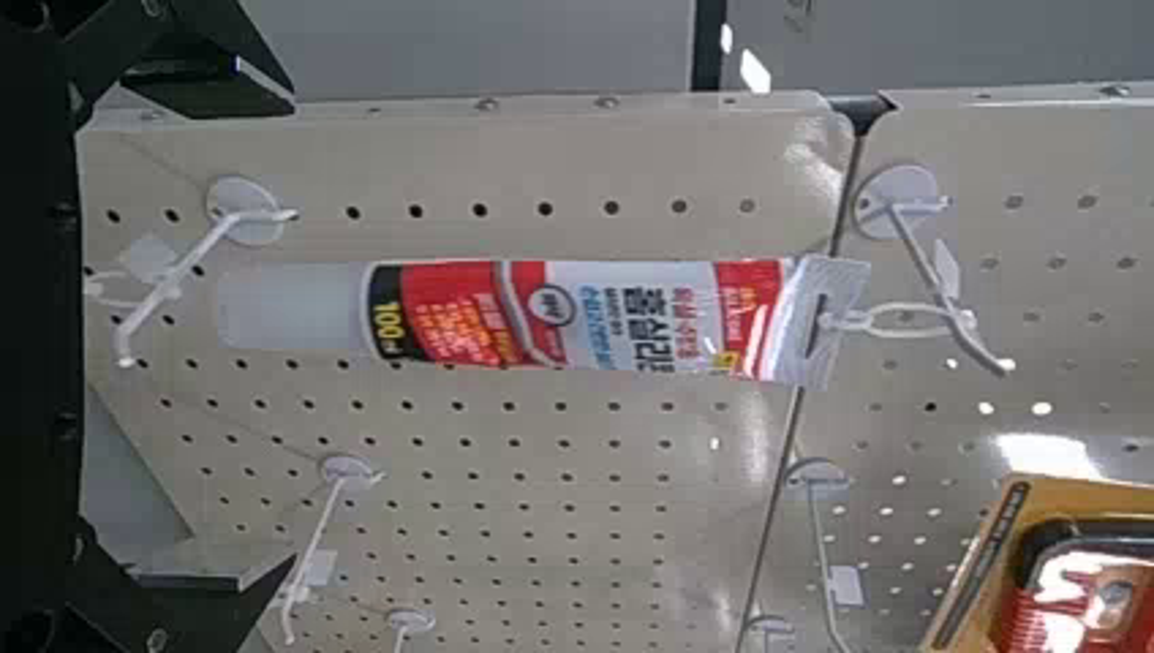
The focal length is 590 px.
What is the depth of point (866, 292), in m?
0.28
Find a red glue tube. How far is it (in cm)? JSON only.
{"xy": [668, 319], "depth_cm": 18.1}
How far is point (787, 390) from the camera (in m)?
0.31
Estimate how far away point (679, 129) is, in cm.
23.7
